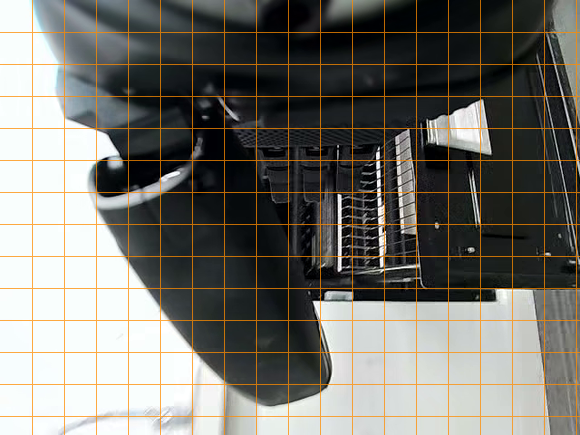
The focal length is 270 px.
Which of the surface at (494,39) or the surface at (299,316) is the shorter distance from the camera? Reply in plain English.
Looking at the surface at (494,39) and the surface at (299,316), what sits nearer the lens is the surface at (494,39).
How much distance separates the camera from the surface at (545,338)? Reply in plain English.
The depth of the surface at (545,338) is 67.3 cm.
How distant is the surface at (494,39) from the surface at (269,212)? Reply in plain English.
The straight-line distance between the surface at (269,212) and the surface at (494,39) is 5.0 cm.
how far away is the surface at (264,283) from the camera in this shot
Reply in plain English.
The distance between the lens and the surface at (264,283) is 6.1 cm.
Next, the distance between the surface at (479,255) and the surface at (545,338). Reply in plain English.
In the real scene, the surface at (479,255) and the surface at (545,338) are separated by 61.4 cm, point to point.
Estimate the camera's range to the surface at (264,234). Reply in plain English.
The distance between the lens and the surface at (264,234) is 6.0 cm.
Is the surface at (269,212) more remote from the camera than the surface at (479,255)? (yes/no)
no
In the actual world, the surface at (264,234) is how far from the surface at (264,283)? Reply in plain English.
The vector from the surface at (264,234) to the surface at (264,283) has a length of 1.1 cm.
